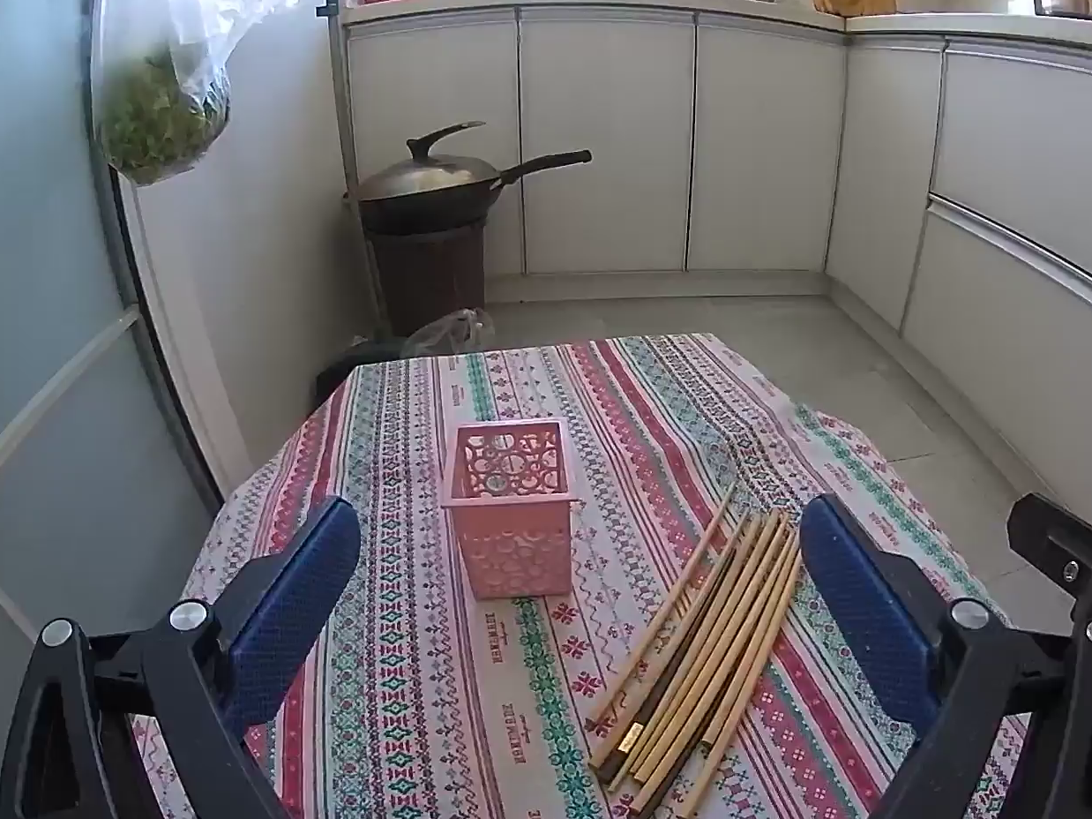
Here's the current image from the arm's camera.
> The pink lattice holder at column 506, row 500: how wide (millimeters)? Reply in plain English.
To fit around the pink lattice holder at column 506, row 500, the fingers should spread 71 mm.
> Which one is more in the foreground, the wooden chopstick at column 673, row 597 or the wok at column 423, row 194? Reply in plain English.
Between the wooden chopstick at column 673, row 597 and the wok at column 423, row 194, the one that comes first in depth is the wooden chopstick.
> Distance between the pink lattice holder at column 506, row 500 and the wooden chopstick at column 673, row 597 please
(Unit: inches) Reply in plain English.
The direct distance between the pink lattice holder at column 506, row 500 and the wooden chopstick at column 673, row 597 works out to 5 in.
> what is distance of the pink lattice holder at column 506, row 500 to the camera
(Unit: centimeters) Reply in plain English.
From the lens, the pink lattice holder at column 506, row 500 is about 29 cm away.
